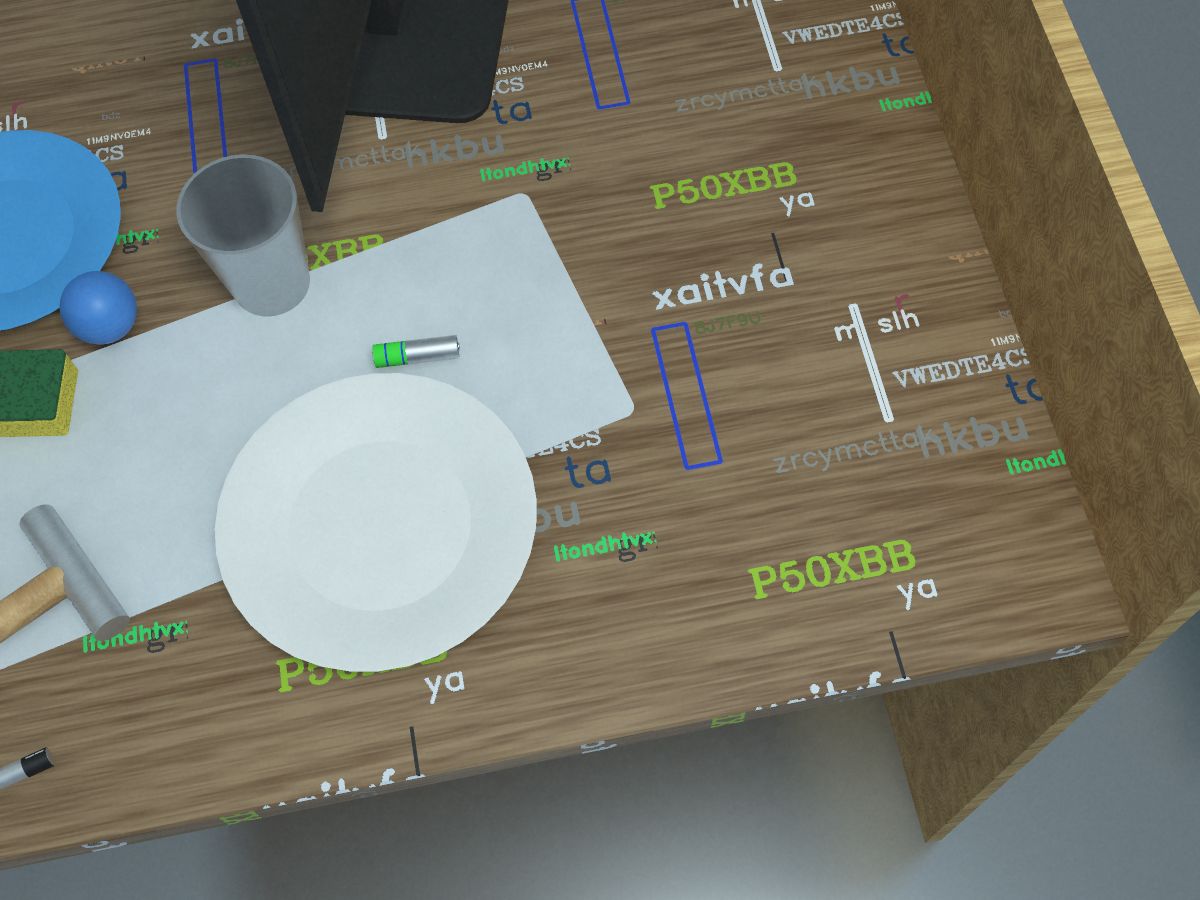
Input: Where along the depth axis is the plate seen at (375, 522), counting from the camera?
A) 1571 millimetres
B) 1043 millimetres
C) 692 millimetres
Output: B
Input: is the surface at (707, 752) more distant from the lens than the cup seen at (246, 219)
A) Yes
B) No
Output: A
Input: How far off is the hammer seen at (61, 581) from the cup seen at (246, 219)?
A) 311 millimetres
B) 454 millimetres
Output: A
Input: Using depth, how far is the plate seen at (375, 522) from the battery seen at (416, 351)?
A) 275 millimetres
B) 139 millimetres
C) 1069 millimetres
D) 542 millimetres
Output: B
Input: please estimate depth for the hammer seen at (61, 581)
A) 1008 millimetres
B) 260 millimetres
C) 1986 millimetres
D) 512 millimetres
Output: A
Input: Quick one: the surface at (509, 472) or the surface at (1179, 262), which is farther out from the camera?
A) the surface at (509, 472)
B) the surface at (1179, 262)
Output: B
